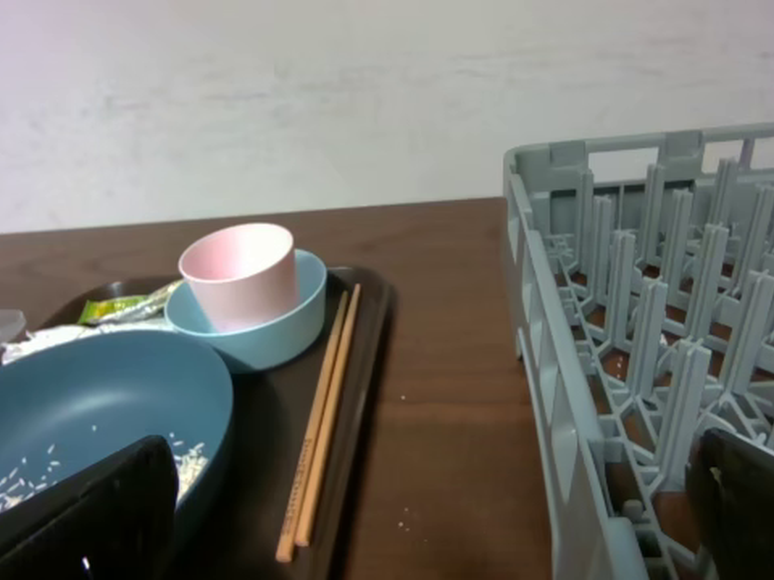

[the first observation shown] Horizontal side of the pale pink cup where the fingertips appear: right
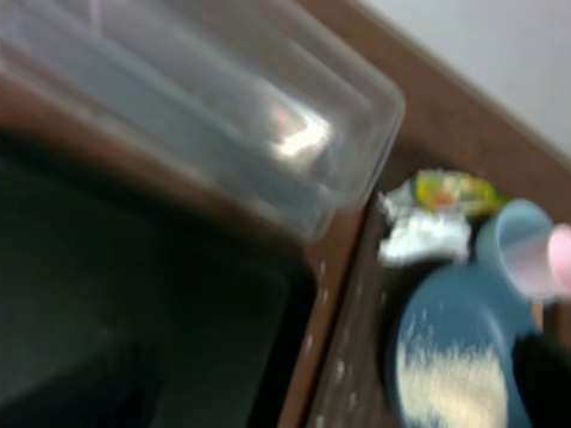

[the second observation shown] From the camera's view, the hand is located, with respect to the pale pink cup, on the left.
